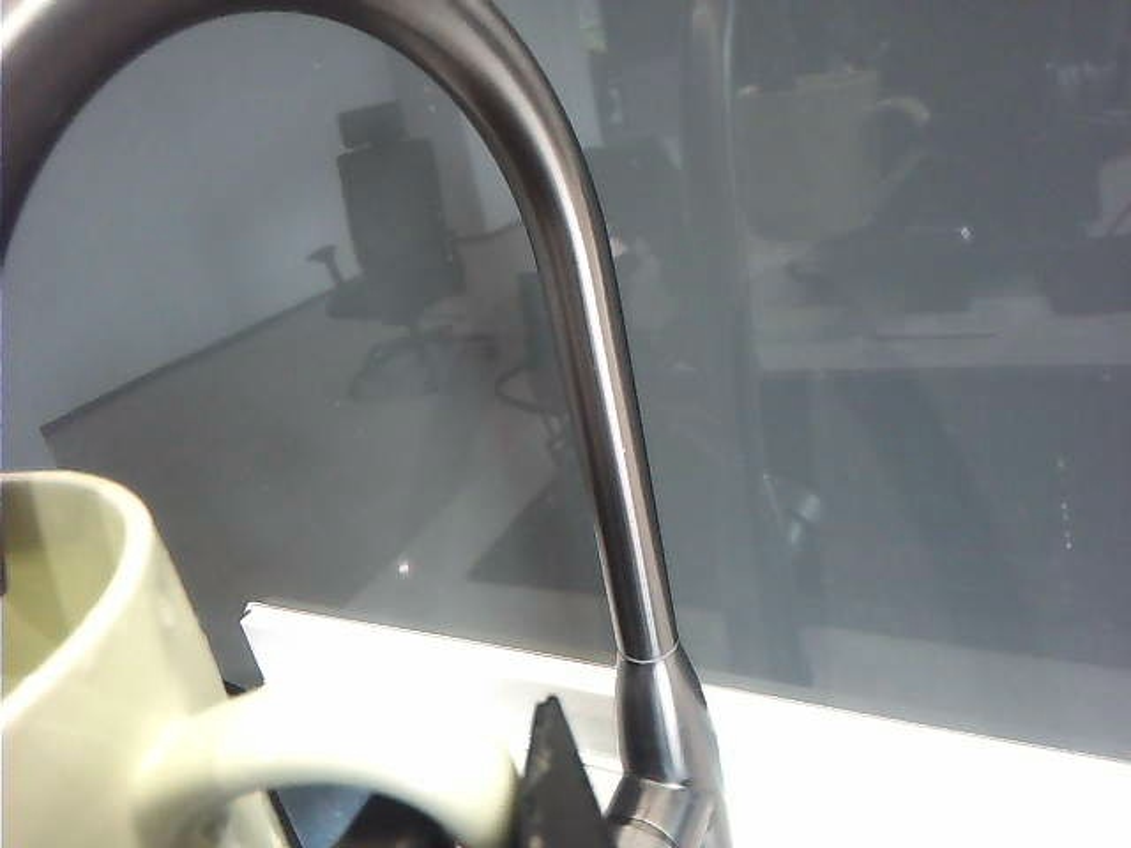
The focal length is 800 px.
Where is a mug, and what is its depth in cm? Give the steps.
Location: (815, 184)
Edge pixels: (827, 72), (842, 232)
Size in pixels = √((842 - 827)² + (232 - 72)²) = 161 px
True size ≈ 5.3 cm
Depth = focal length · true size / size in pixels = 800 · 5.3 / 161 = 26.3 cm
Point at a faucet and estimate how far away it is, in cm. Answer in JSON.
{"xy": [60, 45], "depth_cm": 13.8}
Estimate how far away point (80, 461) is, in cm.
55.4
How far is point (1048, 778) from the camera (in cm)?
33.0
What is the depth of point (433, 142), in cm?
33.5
